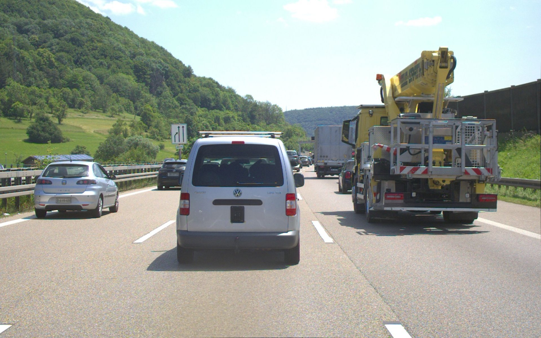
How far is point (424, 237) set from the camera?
18.3 metres

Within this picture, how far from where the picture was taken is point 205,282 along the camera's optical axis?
11731 millimetres

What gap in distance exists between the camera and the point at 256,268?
13.2 m

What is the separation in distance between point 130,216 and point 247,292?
551 inches

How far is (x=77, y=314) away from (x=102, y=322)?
53 cm

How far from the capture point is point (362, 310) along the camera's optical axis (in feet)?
31.4

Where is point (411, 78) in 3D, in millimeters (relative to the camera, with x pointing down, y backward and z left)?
(-2352, -26278, -3878)

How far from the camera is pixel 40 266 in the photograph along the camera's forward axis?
1338 centimetres

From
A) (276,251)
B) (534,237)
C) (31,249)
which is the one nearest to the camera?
(276,251)

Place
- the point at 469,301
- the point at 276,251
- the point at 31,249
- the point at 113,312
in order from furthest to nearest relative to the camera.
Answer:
the point at 31,249
the point at 276,251
the point at 469,301
the point at 113,312

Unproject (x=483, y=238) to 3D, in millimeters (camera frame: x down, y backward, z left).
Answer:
(1353, -17972, -3990)

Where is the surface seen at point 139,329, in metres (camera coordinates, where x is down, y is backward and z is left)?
(1.45, -8.58, 1.15)

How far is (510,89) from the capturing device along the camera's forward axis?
201ft

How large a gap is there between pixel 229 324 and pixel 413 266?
5.17 metres

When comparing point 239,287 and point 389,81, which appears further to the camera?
point 389,81

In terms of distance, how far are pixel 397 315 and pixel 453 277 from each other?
122 inches

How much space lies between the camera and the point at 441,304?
10005 millimetres

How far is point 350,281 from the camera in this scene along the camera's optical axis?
11884 mm

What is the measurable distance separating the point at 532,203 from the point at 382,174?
37.6ft

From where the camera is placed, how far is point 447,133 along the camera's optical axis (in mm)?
19818

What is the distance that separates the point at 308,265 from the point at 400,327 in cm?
518

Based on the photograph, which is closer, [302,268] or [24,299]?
[24,299]
